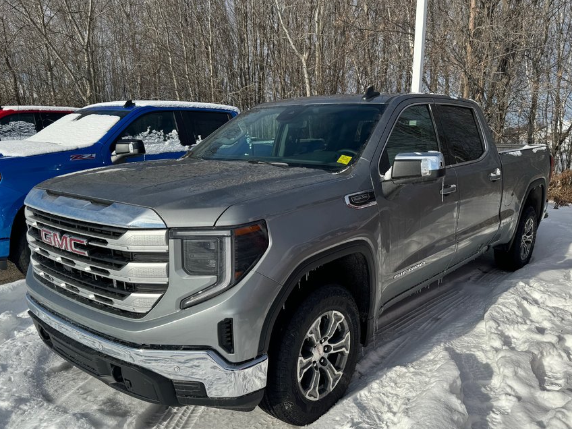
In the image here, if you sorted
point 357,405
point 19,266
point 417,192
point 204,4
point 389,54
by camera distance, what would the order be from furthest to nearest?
1. point 204,4
2. point 389,54
3. point 19,266
4. point 417,192
5. point 357,405

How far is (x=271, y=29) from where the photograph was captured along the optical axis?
60.2ft

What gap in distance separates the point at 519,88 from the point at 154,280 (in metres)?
12.9

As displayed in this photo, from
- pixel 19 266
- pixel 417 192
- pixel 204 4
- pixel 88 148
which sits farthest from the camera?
pixel 204 4

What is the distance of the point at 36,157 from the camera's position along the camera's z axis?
5.25m

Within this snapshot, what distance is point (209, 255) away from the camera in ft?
7.24

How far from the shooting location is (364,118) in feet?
11.2

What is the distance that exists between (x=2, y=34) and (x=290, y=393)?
62.4ft

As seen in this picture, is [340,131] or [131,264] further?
[340,131]

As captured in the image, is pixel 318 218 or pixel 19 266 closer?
pixel 318 218

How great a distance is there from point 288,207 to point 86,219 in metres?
0.98

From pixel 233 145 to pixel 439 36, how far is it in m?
10.8

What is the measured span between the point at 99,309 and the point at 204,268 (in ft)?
2.20

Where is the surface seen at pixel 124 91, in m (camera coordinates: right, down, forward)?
(-6.98, -5.31, 21.45)

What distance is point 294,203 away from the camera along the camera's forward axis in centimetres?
249

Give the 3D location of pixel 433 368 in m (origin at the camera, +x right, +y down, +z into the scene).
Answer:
(0.95, 1.00, 3.12)

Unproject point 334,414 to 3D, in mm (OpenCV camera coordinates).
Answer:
(271, 1126, 2712)

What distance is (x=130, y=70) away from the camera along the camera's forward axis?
21.0 meters

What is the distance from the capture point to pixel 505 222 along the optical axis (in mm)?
4860

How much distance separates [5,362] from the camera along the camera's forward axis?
10.6 ft

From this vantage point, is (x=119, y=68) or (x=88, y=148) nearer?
(x=88, y=148)

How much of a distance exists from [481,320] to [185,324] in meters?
2.72

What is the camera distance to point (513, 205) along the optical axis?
498 cm
